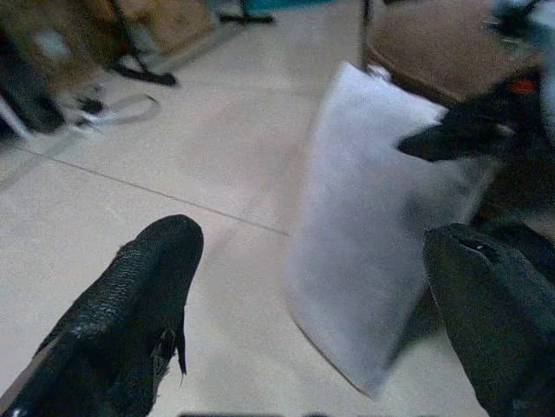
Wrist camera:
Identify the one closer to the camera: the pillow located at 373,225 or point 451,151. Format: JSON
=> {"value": "point 451,151"}
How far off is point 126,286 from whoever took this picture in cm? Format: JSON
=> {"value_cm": 6.4}
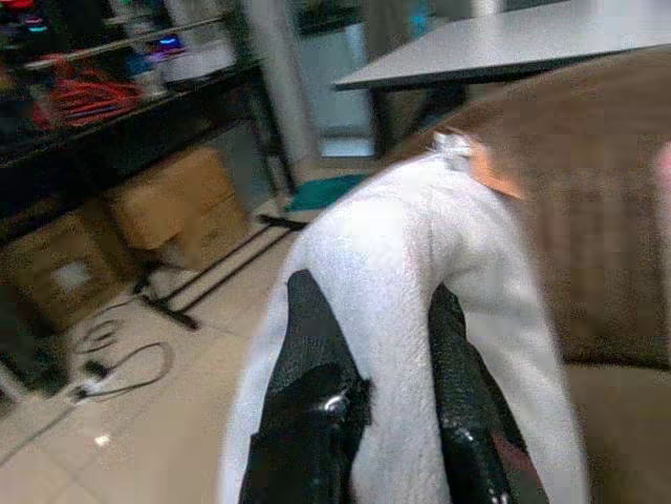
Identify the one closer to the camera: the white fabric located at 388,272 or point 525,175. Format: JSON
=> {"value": "white fabric located at 388,272"}
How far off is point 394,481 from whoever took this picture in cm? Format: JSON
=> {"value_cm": 5.5}
